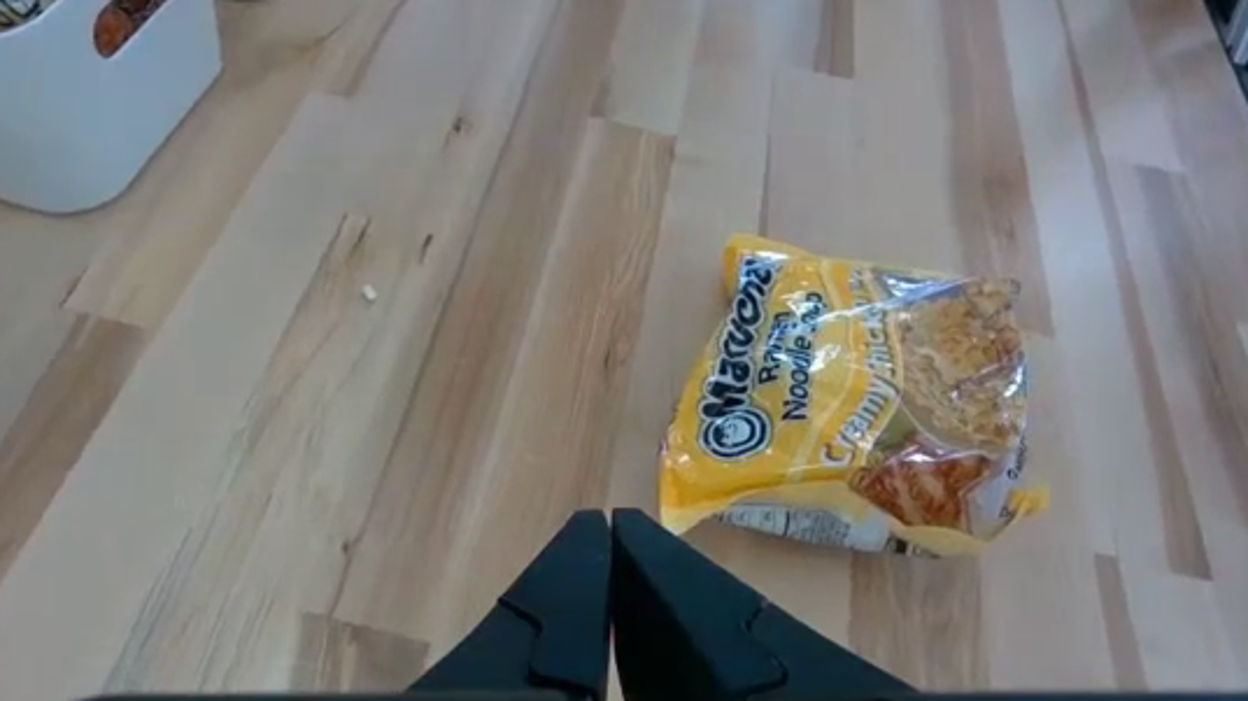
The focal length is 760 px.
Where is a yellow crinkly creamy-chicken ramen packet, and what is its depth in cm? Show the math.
Location: (846, 443)
Endpoints: (688, 381), (1022, 415)
Apparent size = sqrt((1022 - 688)^2 + (415 - 381)^2) = 336 px
Physical size: about 10.3 cm
Depth = focal length * physical size / apparent size = 760 * 10.3 / 336 = 23.3 cm
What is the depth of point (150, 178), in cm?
31.5
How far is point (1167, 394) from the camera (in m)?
0.313
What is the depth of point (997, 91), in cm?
41.1
